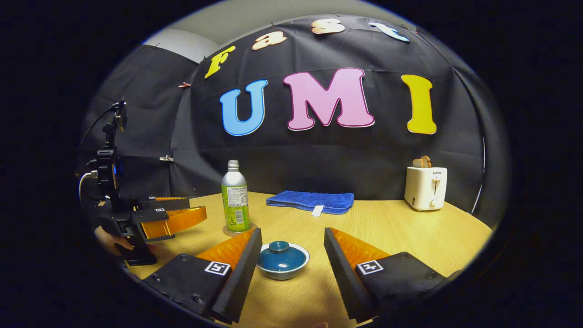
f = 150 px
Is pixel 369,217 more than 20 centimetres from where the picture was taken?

yes

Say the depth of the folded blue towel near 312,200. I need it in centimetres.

The camera is separated from the folded blue towel near 312,200 by 61.9 centimetres.

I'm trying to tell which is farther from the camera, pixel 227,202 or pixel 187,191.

Ranking pixel 227,202 and pixel 187,191 by depth, the farther comes out as pixel 187,191.

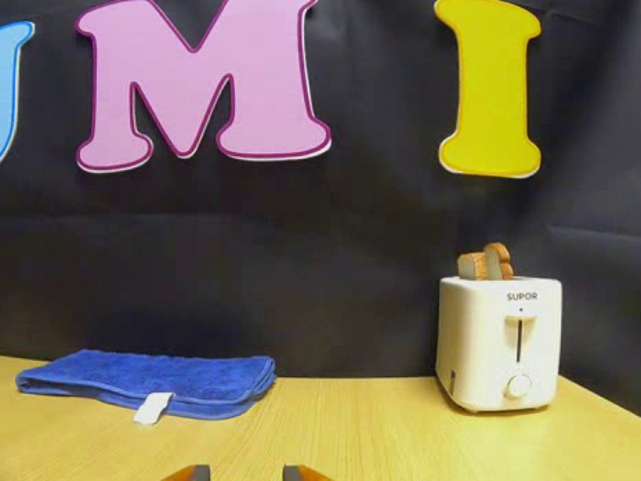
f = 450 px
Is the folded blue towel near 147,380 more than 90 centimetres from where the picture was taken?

no

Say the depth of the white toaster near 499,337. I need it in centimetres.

The camera is separated from the white toaster near 499,337 by 42.4 centimetres.

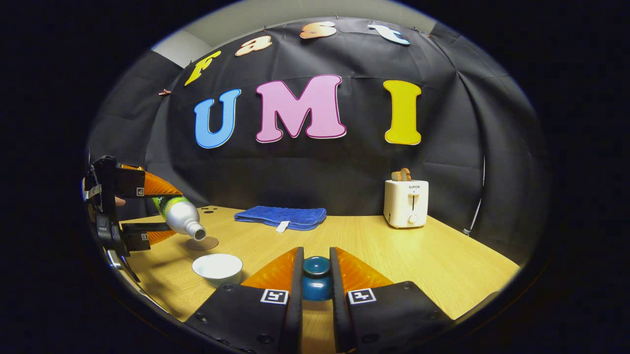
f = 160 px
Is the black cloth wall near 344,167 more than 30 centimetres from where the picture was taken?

yes

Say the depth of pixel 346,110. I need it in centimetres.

The camera is separated from pixel 346,110 by 55.4 centimetres.

